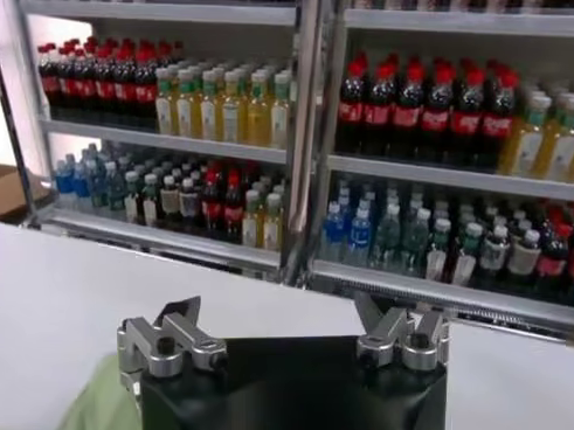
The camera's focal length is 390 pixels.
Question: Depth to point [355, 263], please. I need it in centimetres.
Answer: 116.5 cm

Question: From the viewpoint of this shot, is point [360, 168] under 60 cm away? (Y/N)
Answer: N

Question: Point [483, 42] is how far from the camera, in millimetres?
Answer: 1146 mm

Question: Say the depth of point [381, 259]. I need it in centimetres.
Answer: 114.9 cm

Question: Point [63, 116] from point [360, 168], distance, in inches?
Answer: 38.6 in

